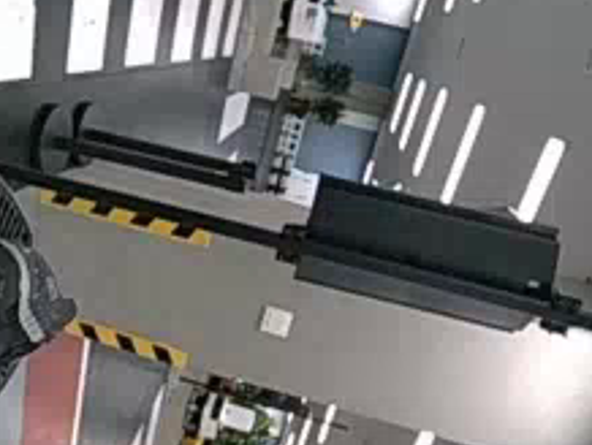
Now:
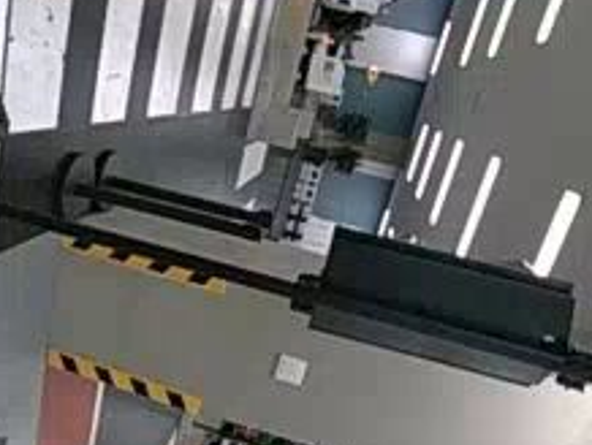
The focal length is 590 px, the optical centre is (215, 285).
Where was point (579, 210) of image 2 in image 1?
[564, 156]
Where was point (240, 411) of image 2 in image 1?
[226, 364]
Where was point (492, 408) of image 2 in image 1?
[475, 355]
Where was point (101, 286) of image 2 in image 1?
[84, 241]
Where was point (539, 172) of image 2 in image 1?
[524, 121]
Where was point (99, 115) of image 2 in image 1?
[74, 64]
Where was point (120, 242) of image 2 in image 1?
[102, 196]
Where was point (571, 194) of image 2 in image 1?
[555, 140]
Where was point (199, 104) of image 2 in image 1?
[178, 53]
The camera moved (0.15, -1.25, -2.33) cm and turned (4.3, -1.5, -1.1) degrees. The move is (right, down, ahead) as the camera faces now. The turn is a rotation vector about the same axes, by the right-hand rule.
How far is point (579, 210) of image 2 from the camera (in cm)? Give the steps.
Match in image 1: (564, 156)
Lens distortion: small
Without the rotation = (564, 156) rotated by (-4.3, 1.5, 1.1) degrees = (582, 207)
Disparity in x = 582 - 579 = 3 px, too small to triangulate
Depth by eye ≈ 382.5 cm
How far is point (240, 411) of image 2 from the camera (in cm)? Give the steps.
Match in image 1: (226, 364)
Lens distortion: small
Without the rotation = (226, 364) rotated by (-4.3, 1.5, 1.1) degrees = (240, 410)
Disparity in y = 410 - 411 = -1 px, too small to triangulate
Depth by eye ≈ 269.1 cm
